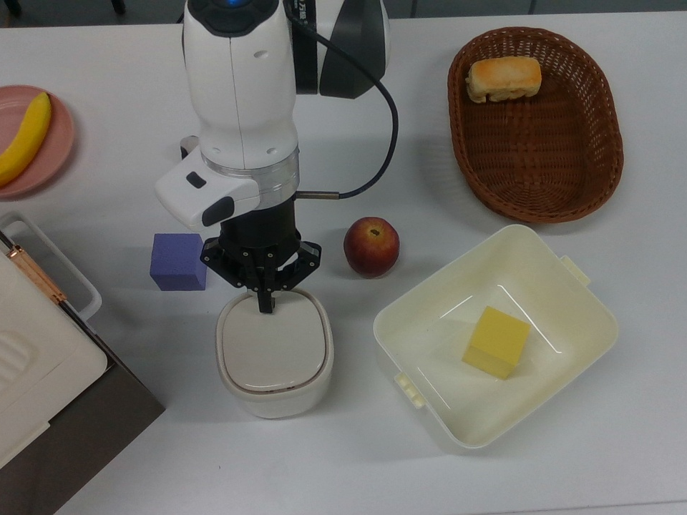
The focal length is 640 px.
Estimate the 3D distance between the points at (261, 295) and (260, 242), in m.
0.113
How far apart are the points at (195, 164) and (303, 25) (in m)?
0.151
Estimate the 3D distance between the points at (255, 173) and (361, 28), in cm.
15.3
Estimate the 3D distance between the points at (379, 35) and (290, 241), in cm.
21.4
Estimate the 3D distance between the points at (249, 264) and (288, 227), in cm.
7.0
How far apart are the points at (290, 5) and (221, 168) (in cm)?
15.1
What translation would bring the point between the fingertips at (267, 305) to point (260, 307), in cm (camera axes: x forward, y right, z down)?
-1.5, -0.5, 0.1
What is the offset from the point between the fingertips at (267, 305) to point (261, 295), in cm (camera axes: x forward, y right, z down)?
-3.0, -0.2, -1.3
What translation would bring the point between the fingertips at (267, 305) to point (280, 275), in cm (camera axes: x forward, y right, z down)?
-3.8, 2.0, -3.6
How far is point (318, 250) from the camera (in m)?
0.671
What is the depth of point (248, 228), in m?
0.593
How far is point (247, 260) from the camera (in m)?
0.651
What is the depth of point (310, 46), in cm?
54.8
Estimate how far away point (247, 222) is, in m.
0.588
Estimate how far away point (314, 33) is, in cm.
54.4
